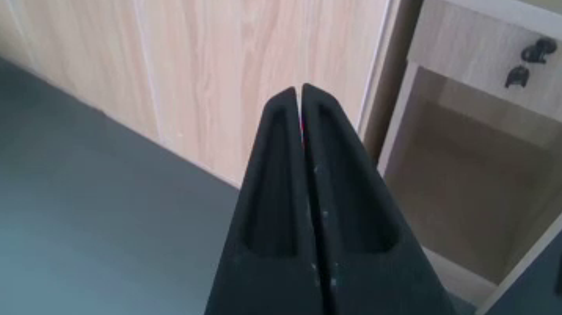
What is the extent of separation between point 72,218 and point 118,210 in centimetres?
10.0

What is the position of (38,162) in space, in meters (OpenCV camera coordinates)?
(-0.572, 0.013, 1.190)

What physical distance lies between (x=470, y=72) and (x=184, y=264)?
0.679m

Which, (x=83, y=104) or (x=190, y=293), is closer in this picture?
(x=190, y=293)

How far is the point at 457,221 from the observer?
1.081 m

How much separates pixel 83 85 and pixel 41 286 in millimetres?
441

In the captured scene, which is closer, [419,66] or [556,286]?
[419,66]

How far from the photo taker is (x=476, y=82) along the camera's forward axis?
686mm

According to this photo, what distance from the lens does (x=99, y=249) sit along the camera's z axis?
1.075 meters

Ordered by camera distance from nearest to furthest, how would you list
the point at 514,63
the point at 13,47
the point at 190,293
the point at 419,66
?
the point at 514,63, the point at 419,66, the point at 190,293, the point at 13,47

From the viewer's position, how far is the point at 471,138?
1204 millimetres

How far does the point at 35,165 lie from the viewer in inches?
46.59

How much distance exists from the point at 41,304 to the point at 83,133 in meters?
0.420

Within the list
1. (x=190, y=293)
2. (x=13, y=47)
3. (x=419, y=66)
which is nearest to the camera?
(x=419, y=66)

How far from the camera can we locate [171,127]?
1.089 m

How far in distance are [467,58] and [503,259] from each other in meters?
0.527

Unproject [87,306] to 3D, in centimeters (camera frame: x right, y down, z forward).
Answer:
(-38.0, 29.4, 100.8)

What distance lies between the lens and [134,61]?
98.5 centimetres

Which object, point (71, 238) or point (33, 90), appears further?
point (33, 90)

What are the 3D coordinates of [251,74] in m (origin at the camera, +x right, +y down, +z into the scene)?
(-0.047, -0.138, 0.855)

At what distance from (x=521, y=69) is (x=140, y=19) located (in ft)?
2.007

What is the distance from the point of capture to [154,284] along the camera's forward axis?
3.419 feet

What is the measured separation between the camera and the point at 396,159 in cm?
95.3
